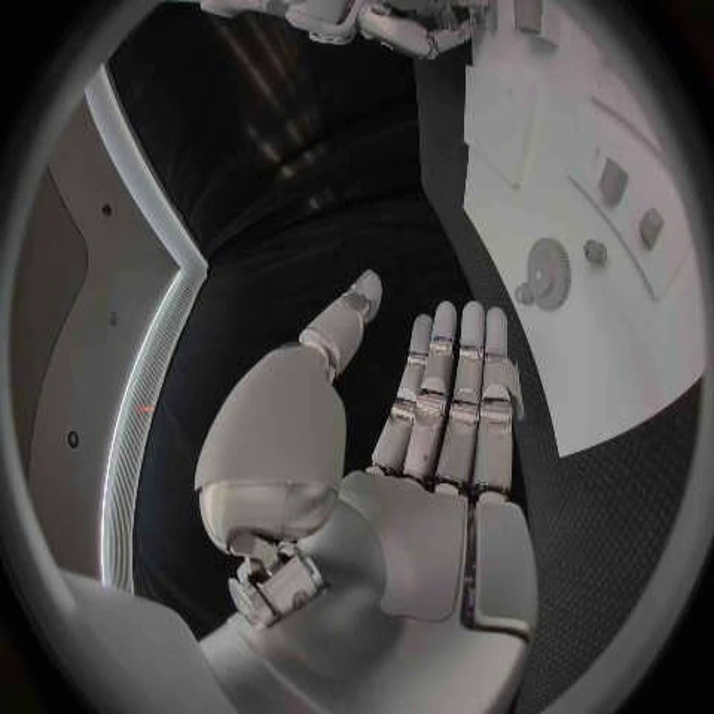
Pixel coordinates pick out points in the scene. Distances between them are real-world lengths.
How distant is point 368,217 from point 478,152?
1.035m

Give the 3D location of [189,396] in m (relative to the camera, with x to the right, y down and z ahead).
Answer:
(-1.055, 0.195, 0.988)

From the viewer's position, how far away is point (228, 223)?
128.3 centimetres

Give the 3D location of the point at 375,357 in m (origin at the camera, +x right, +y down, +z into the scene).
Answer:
(0.062, 0.001, 0.801)

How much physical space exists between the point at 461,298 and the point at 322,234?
2.942 feet

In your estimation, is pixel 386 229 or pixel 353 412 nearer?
pixel 353 412

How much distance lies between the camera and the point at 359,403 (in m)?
0.752

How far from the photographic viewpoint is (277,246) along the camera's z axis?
1.285m

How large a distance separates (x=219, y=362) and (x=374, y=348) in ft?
2.928

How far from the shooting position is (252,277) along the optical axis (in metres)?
1.229

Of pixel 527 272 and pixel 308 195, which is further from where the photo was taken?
pixel 308 195

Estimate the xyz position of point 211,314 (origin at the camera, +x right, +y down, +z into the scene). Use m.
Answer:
(-1.061, -0.245, 1.219)

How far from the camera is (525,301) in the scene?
189 millimetres

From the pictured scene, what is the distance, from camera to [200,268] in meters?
1.490

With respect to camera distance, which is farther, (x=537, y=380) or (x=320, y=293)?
(x=320, y=293)

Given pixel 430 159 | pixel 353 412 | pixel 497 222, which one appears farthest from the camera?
pixel 353 412

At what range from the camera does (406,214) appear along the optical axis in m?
1.088

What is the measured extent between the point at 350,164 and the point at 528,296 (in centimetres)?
125.6

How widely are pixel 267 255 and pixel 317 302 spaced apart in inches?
25.73

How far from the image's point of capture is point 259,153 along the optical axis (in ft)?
3.081

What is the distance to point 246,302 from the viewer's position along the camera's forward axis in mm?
1138

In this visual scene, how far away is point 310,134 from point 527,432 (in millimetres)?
1411

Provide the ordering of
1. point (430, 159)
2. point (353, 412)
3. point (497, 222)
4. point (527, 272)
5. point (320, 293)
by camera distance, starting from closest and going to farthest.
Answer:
point (527, 272)
point (497, 222)
point (430, 159)
point (353, 412)
point (320, 293)
